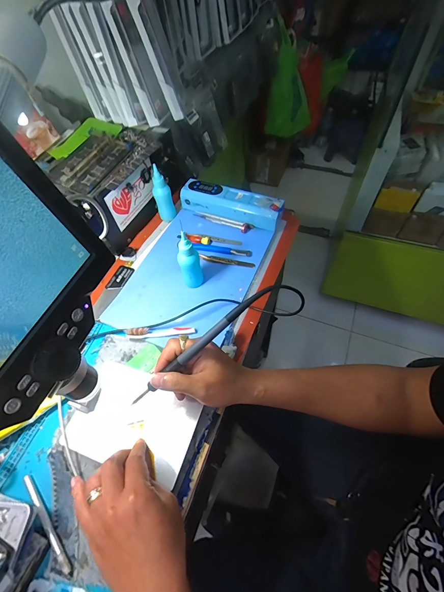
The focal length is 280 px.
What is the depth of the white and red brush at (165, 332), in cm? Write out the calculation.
Opposite edges: (126, 336), (196, 329)
Real size across the view ≈ 11.1 cm
Size in the image = sqrt((196 - 126)^2 + (336 - 329)^2) = 70 px
Depth = focal length * real size / size in the image = 280 * 11.1 / 70 = 44.4 cm
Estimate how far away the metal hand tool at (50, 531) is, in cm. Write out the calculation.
Opposite edges: (26, 475), (70, 576)
Real size across the view ≈ 12.8 cm
Size in the image = sqrt((70 - 26)^2 + (576 - 475)^2) = 110 px
Depth = focal length * real size / size in the image = 280 * 12.8 / 110 = 32.6 cm
